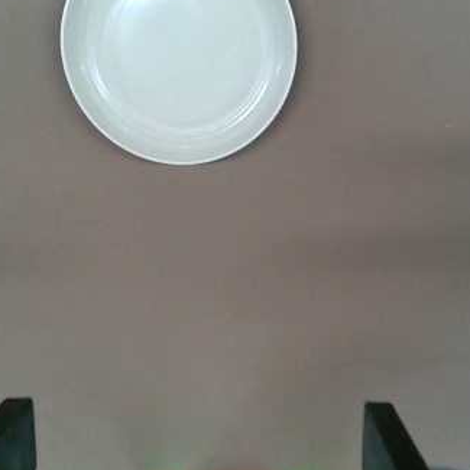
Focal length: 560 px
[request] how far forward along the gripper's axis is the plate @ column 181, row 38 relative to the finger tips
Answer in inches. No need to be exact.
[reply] approximately 14 inches
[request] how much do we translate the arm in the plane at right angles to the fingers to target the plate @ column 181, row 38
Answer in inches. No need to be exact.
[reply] 1 inch left; 7 inches up
